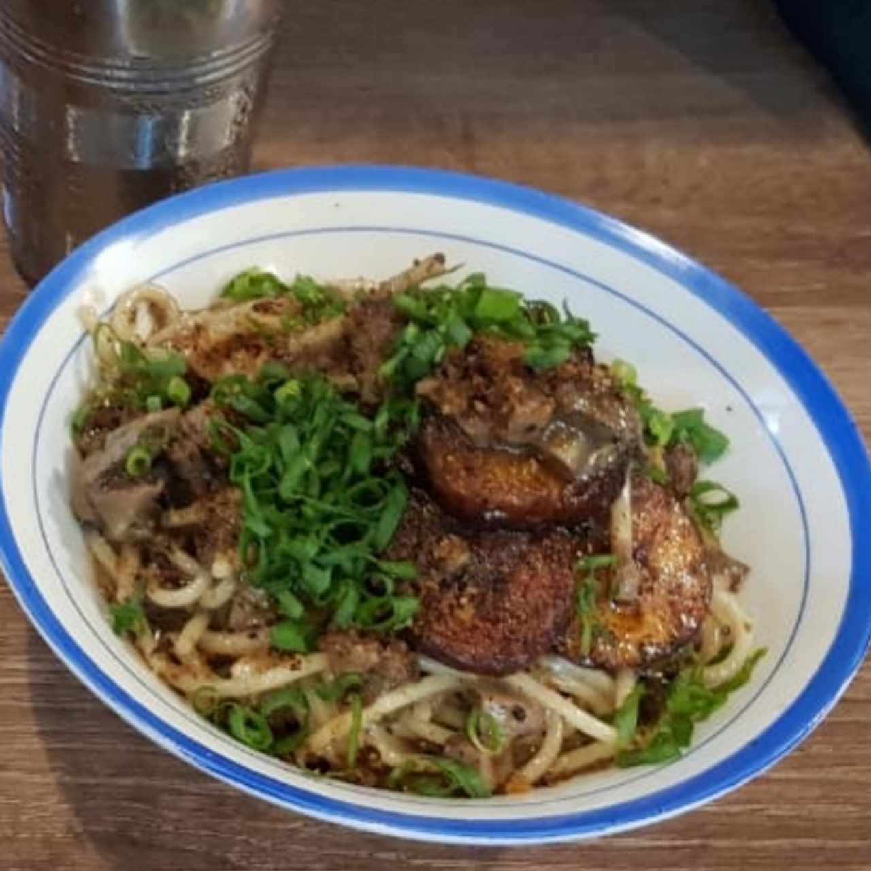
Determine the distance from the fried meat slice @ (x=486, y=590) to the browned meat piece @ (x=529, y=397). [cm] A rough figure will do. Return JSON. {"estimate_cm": 5}
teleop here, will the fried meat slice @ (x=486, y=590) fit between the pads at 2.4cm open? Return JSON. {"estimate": false}
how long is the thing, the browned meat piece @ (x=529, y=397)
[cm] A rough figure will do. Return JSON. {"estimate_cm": 5}
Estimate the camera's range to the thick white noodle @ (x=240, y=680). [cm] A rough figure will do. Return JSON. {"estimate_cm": 55}
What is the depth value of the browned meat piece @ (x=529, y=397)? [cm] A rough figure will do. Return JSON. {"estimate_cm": 54}
